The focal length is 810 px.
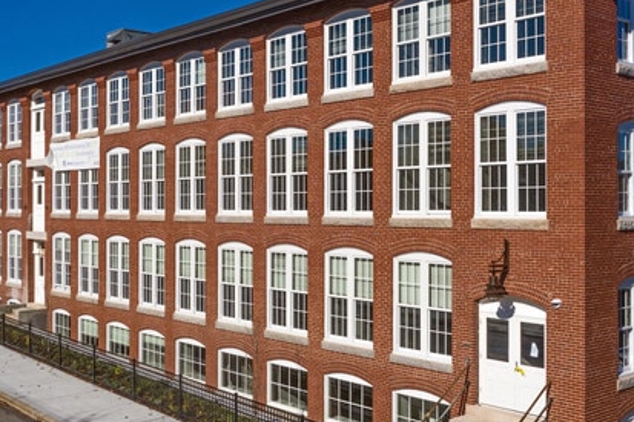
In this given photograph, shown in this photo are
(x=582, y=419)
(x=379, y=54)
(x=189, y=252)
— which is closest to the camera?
(x=582, y=419)

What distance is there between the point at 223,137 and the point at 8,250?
19.9 m

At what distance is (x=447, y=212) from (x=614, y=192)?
3876 millimetres

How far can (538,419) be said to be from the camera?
17062 mm

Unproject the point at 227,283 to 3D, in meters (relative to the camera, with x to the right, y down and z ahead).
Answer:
(-2.91, 2.35, 26.39)

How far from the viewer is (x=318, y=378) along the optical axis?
75.2ft

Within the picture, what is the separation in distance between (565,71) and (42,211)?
2835 cm

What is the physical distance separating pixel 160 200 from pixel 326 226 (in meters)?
9.32

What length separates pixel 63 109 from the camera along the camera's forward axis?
35458mm

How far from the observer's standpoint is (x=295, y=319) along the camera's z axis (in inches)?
942

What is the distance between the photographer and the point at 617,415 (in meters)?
17.9

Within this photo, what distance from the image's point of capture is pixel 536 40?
59.4ft

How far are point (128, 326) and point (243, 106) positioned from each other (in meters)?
10.7

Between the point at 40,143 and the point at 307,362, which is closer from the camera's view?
the point at 307,362

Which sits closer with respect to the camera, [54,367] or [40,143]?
[54,367]

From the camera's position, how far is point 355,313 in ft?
72.5

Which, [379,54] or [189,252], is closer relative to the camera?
[379,54]

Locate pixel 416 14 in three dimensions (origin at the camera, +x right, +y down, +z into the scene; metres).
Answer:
(2.50, -4.95, 20.56)

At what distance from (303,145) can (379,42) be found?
4049mm

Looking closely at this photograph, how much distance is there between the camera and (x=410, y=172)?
2077 centimetres

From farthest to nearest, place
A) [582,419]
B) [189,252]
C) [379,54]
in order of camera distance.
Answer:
[189,252] > [379,54] > [582,419]

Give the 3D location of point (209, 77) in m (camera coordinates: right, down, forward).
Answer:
(-3.59, -4.46, 27.00)

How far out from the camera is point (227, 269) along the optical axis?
26438 millimetres
